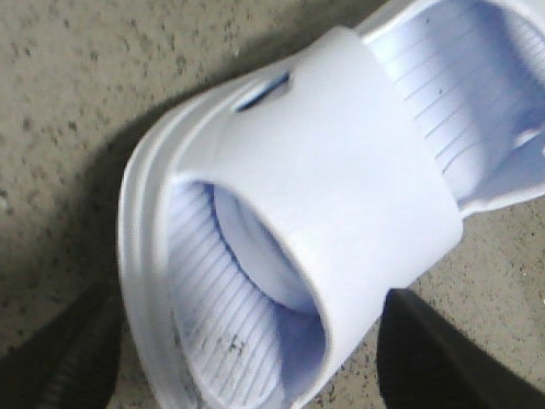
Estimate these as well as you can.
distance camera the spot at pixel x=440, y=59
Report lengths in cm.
around 23.3 centimeters
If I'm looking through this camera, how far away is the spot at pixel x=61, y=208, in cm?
around 17.0 centimeters
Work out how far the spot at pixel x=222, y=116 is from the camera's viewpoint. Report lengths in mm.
around 161 millimeters
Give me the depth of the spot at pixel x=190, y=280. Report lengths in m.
around 0.155 meters
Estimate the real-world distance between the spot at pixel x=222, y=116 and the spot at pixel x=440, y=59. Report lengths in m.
around 0.119 meters
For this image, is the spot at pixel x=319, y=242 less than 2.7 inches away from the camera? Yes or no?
no
